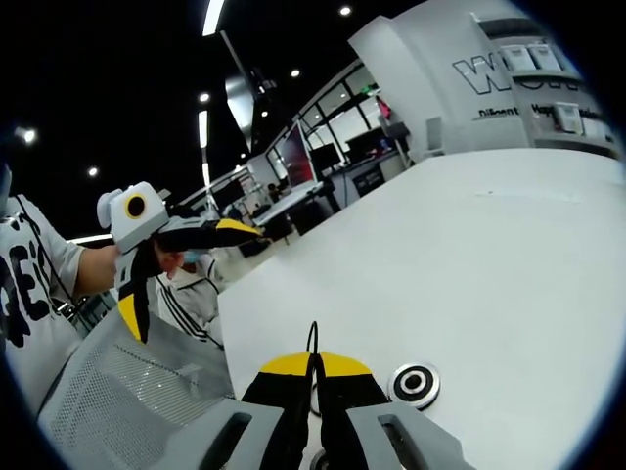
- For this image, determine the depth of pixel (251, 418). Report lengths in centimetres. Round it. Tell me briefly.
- Seen from the camera, pixel (251, 418) lies at a depth of 4 centimetres.
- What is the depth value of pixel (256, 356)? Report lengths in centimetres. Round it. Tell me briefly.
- In this image, the depth of pixel (256, 356) is roughly 25 centimetres.
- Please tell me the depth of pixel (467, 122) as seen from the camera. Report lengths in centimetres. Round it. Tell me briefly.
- Pixel (467, 122) has a depth from the camera of 137 centimetres.
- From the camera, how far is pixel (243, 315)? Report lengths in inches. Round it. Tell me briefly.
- Pixel (243, 315) lies at roughly 15 inches from the camera.
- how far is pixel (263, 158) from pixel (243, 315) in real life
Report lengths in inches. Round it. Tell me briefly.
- Measured in 3D, the distance from pixel (243, 315) to pixel (263, 158) is 188 inches.
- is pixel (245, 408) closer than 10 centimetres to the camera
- yes
